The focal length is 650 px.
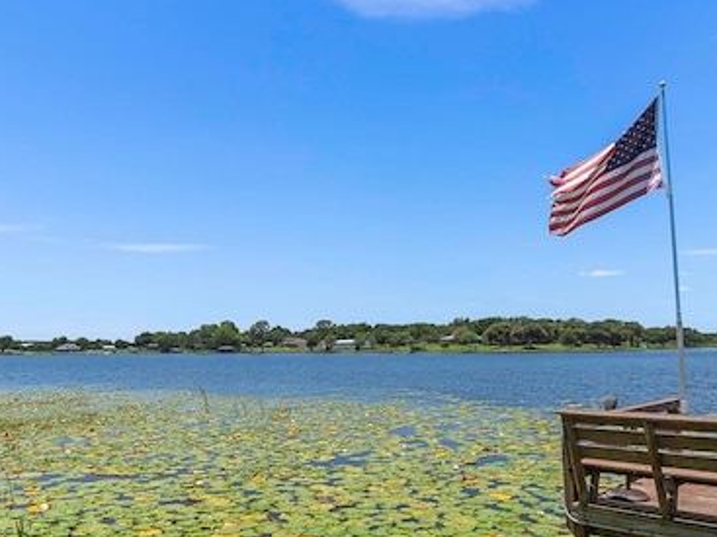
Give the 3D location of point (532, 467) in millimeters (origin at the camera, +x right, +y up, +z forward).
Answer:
(3113, -3586, 11342)

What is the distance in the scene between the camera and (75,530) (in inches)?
303

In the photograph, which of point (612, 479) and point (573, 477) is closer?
point (573, 477)

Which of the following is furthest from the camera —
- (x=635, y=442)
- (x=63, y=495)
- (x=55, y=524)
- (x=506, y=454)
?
(x=506, y=454)

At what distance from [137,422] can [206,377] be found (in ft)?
113

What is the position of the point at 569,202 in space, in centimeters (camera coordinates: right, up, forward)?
(336, 102, 1043)

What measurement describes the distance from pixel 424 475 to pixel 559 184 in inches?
210

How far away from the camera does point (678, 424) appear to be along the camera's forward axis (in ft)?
16.7

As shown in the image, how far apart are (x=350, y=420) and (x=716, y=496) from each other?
13.7 m

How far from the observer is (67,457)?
12.8 meters

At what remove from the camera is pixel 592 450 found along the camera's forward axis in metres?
5.61

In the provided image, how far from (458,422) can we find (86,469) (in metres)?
10.7

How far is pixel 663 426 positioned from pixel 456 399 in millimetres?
24013

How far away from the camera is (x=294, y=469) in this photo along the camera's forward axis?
449 inches

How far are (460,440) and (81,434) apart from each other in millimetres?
9552

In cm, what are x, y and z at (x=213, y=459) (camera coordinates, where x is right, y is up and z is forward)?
(-284, -380, 1257)

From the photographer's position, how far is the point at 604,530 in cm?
557

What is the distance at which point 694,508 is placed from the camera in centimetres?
589

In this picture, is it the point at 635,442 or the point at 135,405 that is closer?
the point at 635,442

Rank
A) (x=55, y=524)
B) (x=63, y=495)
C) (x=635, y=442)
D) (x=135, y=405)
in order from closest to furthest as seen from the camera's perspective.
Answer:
(x=635, y=442)
(x=55, y=524)
(x=63, y=495)
(x=135, y=405)

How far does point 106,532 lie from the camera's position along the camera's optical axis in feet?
24.8

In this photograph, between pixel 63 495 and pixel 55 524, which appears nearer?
pixel 55 524

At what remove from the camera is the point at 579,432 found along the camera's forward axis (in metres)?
5.69
